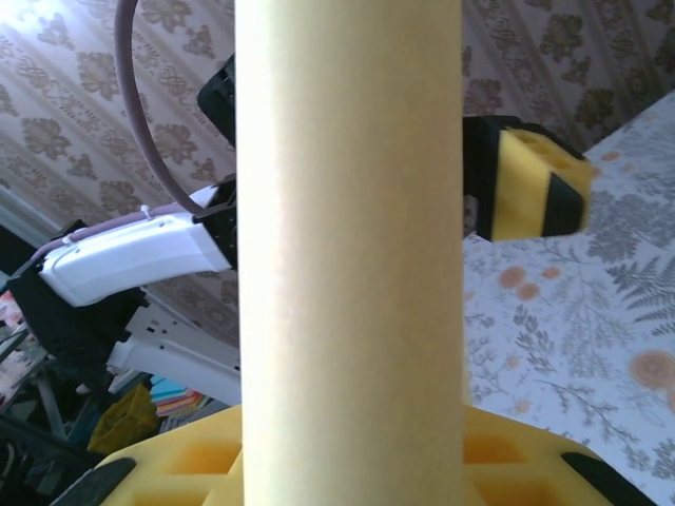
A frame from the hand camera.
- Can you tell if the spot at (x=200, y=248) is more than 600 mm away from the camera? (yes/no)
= no
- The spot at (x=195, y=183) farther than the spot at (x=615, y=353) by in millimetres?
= 272
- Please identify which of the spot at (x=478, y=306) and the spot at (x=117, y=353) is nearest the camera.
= spot at (x=117, y=353)
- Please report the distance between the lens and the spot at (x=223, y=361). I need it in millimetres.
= 459
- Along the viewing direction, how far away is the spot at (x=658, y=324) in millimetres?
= 413
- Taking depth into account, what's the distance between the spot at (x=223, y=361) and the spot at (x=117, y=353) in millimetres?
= 106
